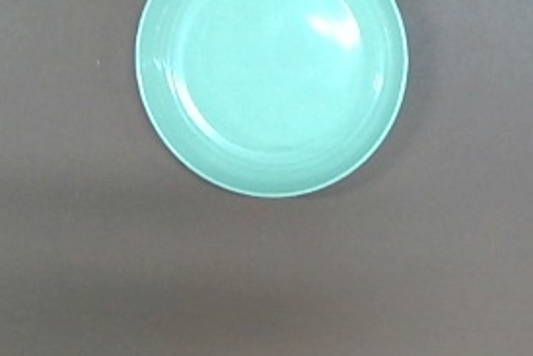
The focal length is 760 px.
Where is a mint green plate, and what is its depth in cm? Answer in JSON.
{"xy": [269, 28], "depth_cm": 55.9}
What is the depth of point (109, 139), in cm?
57.9
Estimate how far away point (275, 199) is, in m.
0.583
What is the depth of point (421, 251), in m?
0.587
